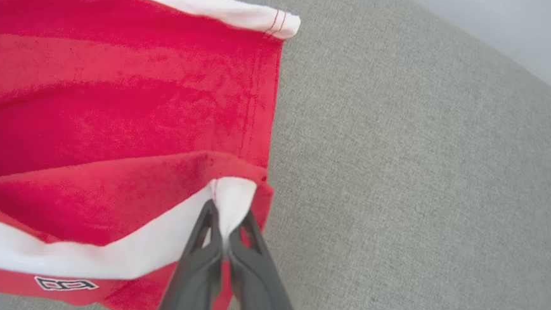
Let me check the distance from the spot at (528,231) to the spot at (370,108). Use millimeters. A rough figure will do. Tell me briefly.
Estimated: 166mm.
Let me check the distance from the spot at (45,172) to the spot at (482,233). Use millimeters. A rough figure will do. Tell me briefly.
Estimated: 298mm.
Let me check the distance from the spot at (338,36) to the spot at (33,23). Use millimeters. A rough figure will do. Tell me briefly.
Estimated: 214mm.
